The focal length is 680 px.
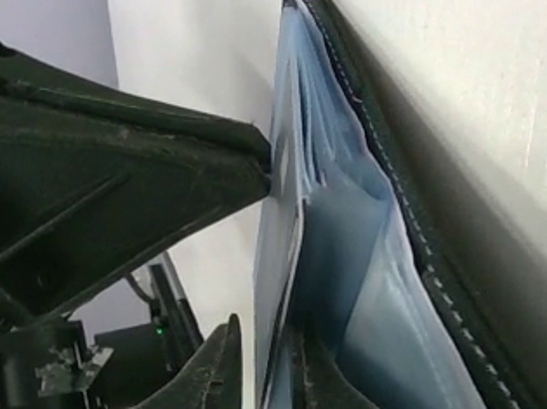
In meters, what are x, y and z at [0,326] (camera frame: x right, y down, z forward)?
(-0.079, 0.036, 0.198)

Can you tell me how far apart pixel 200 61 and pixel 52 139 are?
138 mm

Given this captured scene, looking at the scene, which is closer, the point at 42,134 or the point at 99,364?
the point at 42,134

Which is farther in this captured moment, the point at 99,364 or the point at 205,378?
the point at 99,364

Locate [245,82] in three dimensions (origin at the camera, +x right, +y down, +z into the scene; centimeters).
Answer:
(-0.9, -4.1, 23.5)

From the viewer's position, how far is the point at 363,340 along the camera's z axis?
121 mm

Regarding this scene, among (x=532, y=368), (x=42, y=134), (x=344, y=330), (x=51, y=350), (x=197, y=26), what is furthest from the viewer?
(x=51, y=350)

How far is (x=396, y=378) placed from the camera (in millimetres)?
110

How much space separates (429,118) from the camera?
0.397ft

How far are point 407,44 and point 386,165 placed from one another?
2.4cm

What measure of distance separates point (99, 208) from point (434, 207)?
0.320 ft

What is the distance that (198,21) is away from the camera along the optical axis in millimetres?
289

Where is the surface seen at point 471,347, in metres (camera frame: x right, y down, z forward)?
(0.027, 0.020, 0.092)

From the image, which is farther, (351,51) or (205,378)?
(351,51)

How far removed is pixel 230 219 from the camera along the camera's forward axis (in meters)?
0.29

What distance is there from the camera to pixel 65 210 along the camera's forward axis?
18.3 centimetres

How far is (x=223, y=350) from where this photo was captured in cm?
12.4

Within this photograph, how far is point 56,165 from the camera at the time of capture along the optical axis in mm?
178

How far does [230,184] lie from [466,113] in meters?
0.08

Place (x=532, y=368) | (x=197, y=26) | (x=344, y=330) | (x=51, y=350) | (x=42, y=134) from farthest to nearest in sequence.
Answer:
(x=51, y=350)
(x=197, y=26)
(x=42, y=134)
(x=344, y=330)
(x=532, y=368)

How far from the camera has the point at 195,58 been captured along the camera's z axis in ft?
1.02

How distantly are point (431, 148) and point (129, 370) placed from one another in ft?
1.40
